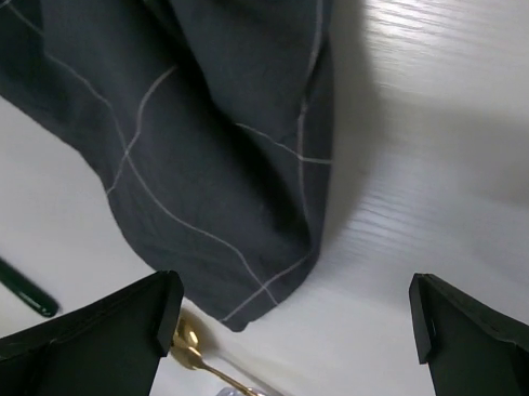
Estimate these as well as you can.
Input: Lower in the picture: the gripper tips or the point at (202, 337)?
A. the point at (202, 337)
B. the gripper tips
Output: A
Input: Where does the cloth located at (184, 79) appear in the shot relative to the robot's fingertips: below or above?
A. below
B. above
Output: B
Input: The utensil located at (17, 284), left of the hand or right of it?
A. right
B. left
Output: B
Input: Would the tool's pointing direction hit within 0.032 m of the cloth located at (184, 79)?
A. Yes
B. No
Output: B
